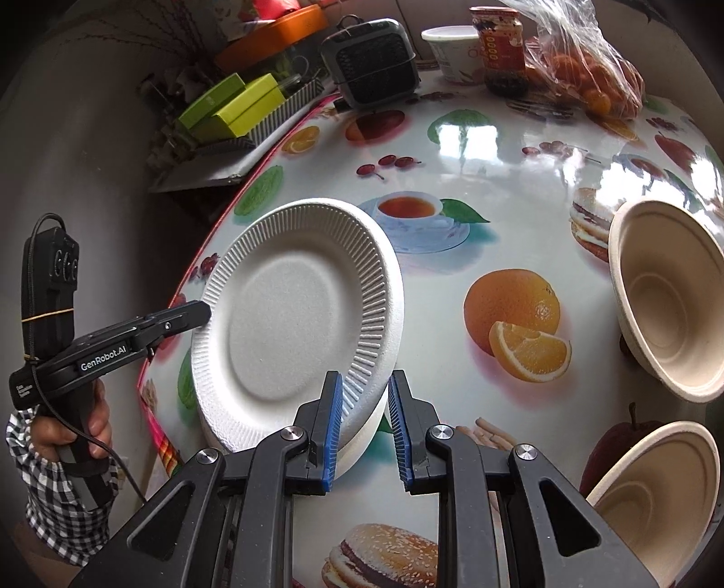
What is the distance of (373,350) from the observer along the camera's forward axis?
0.13 m

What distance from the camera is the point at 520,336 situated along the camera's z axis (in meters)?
0.15

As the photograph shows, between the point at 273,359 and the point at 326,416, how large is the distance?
0.09m

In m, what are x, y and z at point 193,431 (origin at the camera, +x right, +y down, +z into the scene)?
(-0.163, 0.120, 0.217)

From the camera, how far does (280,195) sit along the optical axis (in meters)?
0.31

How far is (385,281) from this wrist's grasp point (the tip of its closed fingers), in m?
0.05

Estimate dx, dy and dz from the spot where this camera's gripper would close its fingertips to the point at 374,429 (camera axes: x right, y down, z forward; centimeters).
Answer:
(0.7, 3.7, 2.9)

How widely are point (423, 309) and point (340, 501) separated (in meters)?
0.14

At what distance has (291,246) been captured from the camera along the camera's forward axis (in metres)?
0.18

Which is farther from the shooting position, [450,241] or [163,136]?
[163,136]

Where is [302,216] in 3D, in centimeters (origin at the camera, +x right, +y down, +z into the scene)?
(-3.9, -6.1, 17.5)

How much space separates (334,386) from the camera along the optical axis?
0.350ft

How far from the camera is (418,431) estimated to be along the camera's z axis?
80 millimetres

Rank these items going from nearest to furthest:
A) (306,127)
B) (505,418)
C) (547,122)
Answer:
(505,418) → (547,122) → (306,127)

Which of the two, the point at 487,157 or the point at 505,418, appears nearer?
the point at 505,418

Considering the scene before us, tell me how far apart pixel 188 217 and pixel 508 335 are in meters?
1.20

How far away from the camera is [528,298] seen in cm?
15.8

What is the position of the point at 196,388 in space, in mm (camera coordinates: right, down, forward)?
(-121, 59, 174)

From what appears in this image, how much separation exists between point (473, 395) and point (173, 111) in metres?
1.14

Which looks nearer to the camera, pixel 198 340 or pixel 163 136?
pixel 198 340

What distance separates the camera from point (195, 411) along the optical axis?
0.23 m

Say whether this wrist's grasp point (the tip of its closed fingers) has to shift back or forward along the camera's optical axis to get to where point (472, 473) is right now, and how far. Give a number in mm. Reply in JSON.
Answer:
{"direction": "back", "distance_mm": 71}

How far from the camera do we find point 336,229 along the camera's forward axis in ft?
0.53

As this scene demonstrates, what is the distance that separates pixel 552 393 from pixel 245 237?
23.3 cm

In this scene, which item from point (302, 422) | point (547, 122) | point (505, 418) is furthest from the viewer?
point (547, 122)

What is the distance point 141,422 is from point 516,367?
58.29 inches

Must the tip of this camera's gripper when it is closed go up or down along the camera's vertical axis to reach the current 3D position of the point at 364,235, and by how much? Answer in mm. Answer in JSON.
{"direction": "up", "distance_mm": 75}
